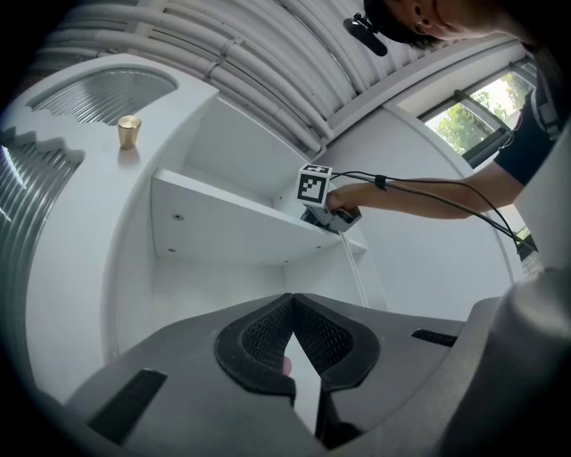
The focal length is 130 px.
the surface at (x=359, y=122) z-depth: 107.3 centimetres
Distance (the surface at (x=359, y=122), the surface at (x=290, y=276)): 156.3 centimetres
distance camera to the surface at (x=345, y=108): 103.7 centimetres
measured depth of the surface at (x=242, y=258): 32.2 centimetres
